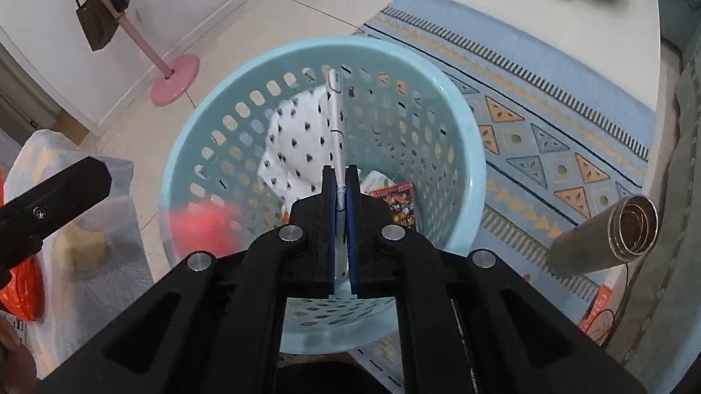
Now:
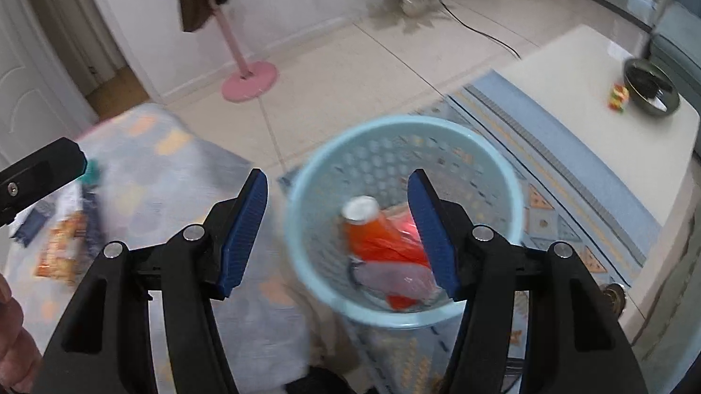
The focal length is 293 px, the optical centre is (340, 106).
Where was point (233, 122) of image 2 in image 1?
[167, 126]
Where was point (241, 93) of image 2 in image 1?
[170, 94]
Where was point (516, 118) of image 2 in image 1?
[449, 28]
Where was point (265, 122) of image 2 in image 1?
hidden
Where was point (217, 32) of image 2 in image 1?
[128, 40]
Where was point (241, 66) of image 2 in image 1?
[162, 67]
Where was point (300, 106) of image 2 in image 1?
hidden
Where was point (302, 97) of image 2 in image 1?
hidden
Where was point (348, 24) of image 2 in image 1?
out of view
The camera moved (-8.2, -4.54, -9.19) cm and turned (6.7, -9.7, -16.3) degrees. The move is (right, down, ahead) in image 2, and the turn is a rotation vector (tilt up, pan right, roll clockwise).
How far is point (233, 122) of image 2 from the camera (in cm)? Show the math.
Match in image 1: (167, 126)
Lens distortion: too large to triangulate
Estimated depth: about 148.2 cm
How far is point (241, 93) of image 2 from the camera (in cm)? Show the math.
Match in image 1: (170, 94)
Lens distortion: too large to triangulate
Estimated depth: about 161.2 cm
